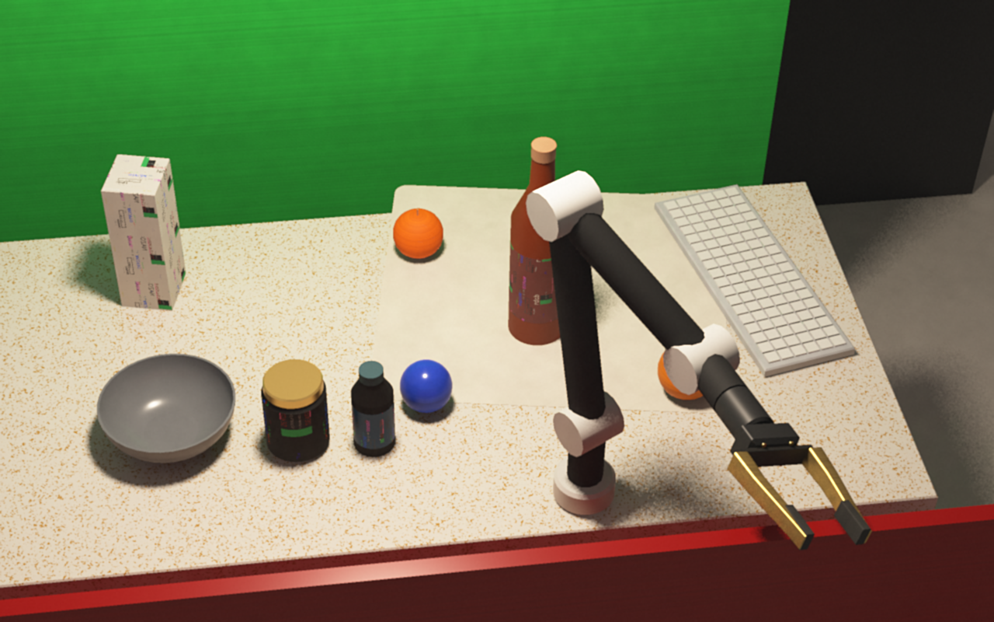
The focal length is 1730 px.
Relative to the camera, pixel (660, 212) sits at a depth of 8.0ft.
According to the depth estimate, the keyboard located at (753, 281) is 7.7ft from the camera.
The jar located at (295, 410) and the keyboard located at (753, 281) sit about 2.2ft from each other.
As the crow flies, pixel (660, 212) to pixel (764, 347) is 1.0ft.
